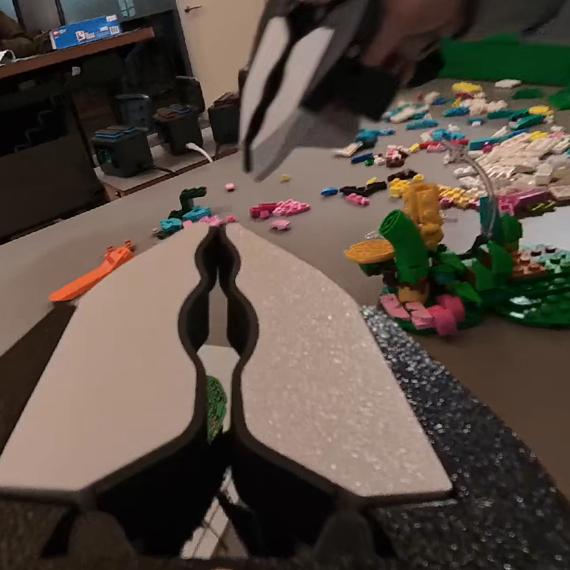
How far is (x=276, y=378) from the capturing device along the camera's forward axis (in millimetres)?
82

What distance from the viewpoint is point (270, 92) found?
0.951 ft

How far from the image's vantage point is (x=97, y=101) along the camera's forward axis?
241.7 cm

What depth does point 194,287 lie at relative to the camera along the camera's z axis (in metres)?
0.099

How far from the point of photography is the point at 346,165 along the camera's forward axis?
495 millimetres

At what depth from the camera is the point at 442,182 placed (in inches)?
16.49

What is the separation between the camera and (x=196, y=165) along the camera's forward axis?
0.595m

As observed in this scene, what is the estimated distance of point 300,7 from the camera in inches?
10.78

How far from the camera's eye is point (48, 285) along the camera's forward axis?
1.201ft
